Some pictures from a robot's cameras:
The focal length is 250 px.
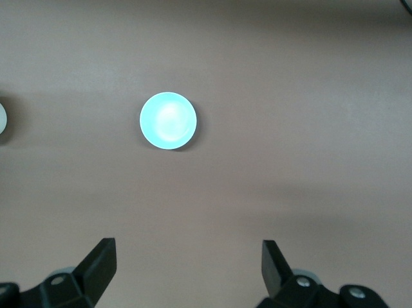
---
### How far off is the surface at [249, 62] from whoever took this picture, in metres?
0.553 m

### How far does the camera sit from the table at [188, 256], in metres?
0.598 m

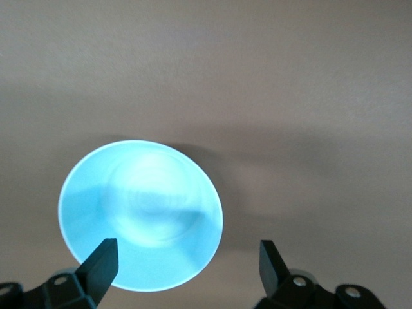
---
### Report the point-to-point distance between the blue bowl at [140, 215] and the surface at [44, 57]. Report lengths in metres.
0.156 m

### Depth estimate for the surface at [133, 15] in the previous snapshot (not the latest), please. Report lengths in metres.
0.544 m

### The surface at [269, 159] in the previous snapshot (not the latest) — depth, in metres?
0.573 m

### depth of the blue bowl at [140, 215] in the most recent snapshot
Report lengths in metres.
0.223 m

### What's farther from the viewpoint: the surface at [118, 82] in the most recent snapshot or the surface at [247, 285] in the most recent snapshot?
The surface at [247, 285] in the most recent snapshot

